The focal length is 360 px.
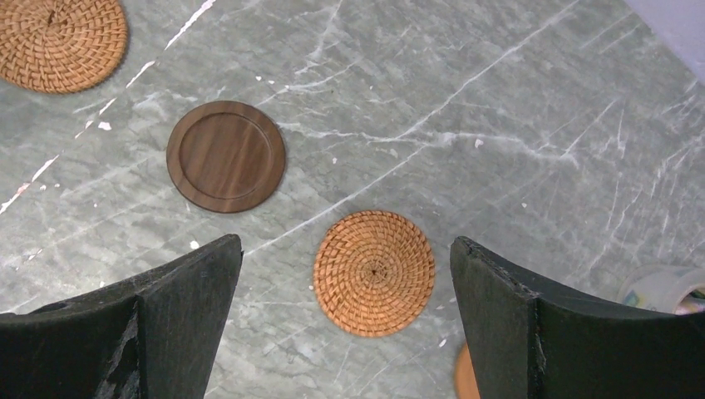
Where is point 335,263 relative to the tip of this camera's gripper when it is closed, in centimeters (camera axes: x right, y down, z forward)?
(-1.4, 3.6, 15.0)

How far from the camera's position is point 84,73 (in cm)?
26.6

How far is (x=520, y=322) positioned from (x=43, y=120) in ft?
1.096

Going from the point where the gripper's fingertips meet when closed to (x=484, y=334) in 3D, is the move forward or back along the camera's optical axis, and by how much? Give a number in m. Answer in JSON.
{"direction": "back", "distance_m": 0.041}

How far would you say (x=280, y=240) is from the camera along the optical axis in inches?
11.62

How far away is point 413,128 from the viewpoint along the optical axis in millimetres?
331

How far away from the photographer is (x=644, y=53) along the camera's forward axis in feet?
1.328

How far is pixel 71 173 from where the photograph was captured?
26.3 cm

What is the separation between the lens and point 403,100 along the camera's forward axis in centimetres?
33.1

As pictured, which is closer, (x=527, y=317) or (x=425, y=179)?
(x=527, y=317)

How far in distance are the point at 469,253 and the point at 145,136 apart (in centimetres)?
26.3

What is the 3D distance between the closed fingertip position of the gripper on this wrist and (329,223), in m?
0.158

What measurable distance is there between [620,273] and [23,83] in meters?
0.553

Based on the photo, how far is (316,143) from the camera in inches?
12.15

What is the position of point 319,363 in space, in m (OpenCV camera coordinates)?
(-0.032, 0.136, 0.295)

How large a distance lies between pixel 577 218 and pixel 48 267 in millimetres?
460

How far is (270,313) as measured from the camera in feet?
0.947

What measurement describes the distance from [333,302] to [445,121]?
19.2cm

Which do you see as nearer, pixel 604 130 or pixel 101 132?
pixel 101 132

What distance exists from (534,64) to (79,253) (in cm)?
43.7

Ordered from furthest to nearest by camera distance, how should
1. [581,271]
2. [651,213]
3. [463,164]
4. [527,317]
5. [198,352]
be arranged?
[651,213], [581,271], [463,164], [198,352], [527,317]

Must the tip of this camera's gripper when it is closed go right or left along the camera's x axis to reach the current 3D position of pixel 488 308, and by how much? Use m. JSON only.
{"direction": "right", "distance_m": 0.043}

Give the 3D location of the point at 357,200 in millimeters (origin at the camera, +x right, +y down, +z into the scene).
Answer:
(-1, 2, 313)

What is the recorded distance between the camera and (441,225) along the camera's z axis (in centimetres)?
33.0

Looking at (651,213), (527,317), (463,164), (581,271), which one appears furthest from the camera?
(651,213)

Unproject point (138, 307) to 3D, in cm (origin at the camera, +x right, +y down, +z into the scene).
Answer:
(-5.0, 2.5, 8.1)
